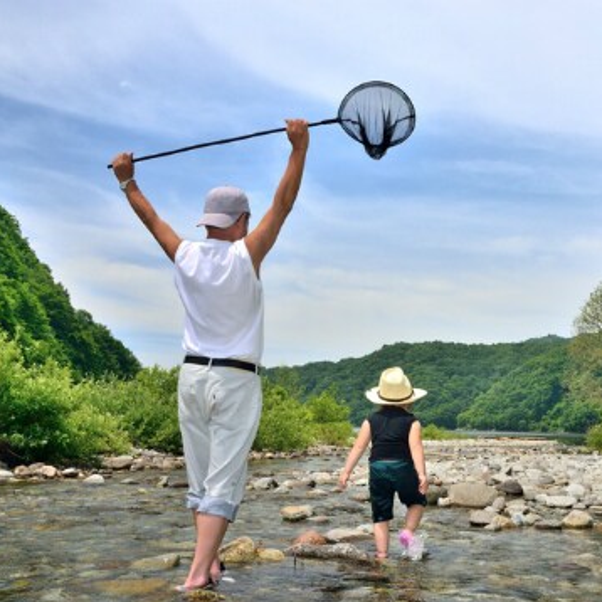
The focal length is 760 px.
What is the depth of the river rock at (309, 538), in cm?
781.2
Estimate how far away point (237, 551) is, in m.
6.98
